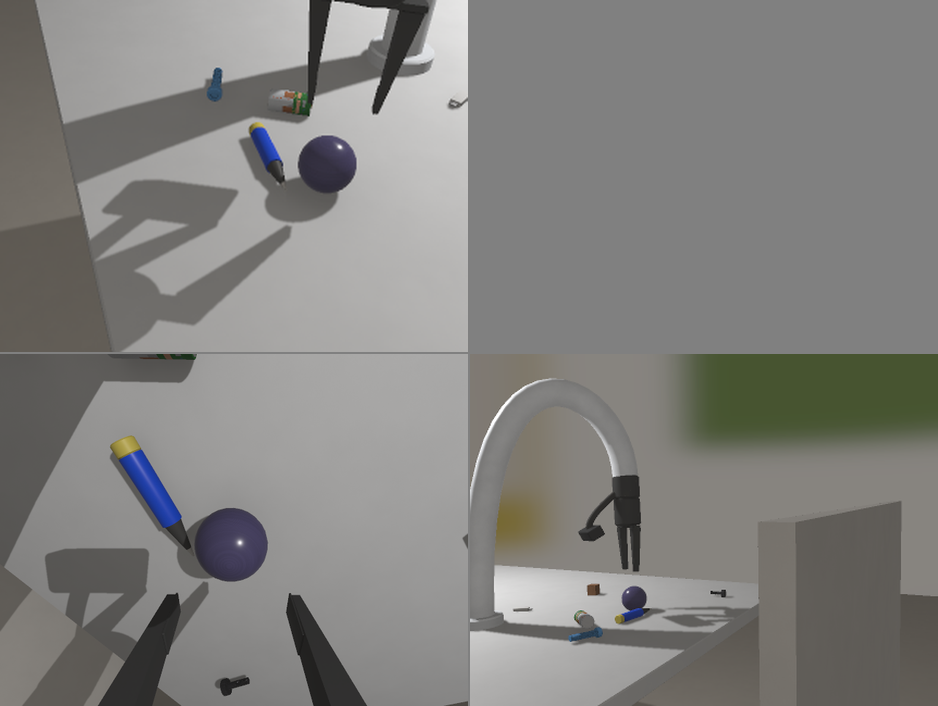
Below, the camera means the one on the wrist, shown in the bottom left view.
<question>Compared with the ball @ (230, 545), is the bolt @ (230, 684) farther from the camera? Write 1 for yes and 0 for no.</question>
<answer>1</answer>
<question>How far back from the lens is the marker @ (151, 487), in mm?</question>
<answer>157 mm</answer>
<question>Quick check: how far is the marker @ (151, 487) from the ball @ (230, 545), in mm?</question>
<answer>76 mm</answer>
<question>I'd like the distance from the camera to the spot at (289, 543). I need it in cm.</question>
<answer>19.4 cm</answer>
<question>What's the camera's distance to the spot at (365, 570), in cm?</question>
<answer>20.5 cm</answer>
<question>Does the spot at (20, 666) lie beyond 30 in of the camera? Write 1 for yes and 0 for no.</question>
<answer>0</answer>
